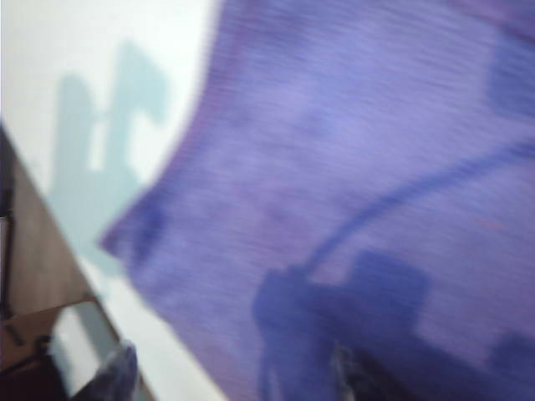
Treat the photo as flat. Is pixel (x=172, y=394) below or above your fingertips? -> below
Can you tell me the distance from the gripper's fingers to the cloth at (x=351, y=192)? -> roughly 6 centimeters
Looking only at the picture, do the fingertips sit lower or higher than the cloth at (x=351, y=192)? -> lower
